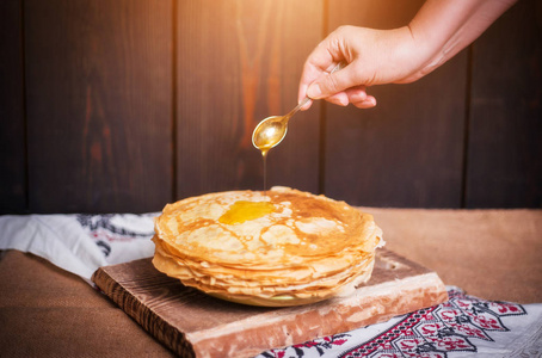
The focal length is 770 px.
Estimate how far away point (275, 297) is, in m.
0.628
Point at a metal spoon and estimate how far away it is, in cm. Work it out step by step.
Position in the image: (277, 125)
Endpoints: (256, 147), (344, 62)
Size in pixels = √((344 - 256)² + (147 - 62)²) = 122 px
Actual size ≈ 13.0 cm
Distance = focal length · actual size / size in pixels = 770 · 13.0 / 122 = 82.0 cm
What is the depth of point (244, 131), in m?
0.995
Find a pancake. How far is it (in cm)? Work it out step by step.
Position in the image: (265, 245)
Endpoints: (153, 240), (382, 242)
Size in pixels = √((382 - 153)² + (242 - 240)²) = 229 px
Actual size ≈ 19.4 cm
Distance = focal length · actual size / size in pixels = 770 · 19.4 / 229 = 65.2 cm
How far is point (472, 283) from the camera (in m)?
0.828
